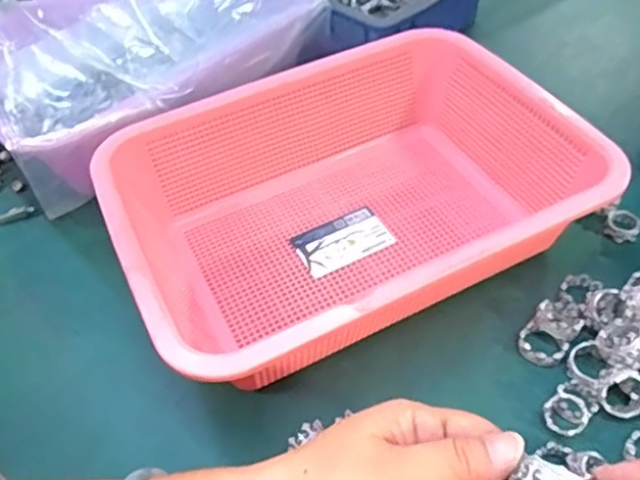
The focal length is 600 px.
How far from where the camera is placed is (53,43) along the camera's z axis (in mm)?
520

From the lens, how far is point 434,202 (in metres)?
0.467

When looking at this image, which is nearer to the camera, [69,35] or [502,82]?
[502,82]

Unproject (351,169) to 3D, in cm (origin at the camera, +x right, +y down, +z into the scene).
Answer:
(2.6, -5.9, 49.6)

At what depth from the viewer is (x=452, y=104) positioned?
0.493 meters

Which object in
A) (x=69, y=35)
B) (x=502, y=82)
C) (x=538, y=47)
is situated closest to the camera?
(x=502, y=82)

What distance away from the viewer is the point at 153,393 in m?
0.372

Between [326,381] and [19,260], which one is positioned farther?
[19,260]

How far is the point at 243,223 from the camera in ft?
1.532

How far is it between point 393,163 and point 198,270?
18.2 cm

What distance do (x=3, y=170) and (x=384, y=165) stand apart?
0.330m

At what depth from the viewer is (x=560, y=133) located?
406 millimetres

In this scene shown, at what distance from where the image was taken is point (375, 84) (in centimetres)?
48.8

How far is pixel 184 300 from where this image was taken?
0.372 metres

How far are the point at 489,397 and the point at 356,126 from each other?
0.246 meters

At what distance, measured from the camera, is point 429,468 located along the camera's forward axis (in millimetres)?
229

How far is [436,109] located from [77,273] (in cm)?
31.4

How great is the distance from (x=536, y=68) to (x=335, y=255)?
0.312m

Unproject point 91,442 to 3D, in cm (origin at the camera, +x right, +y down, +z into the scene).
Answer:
(-13.8, 12.2, 36.5)

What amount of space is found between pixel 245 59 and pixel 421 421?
0.349m

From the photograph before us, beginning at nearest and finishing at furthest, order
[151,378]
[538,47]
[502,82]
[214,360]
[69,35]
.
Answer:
[214,360] < [151,378] < [502,82] < [69,35] < [538,47]

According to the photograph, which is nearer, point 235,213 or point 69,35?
point 235,213

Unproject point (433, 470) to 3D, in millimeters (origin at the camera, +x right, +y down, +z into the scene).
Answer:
(43, 88, 229)
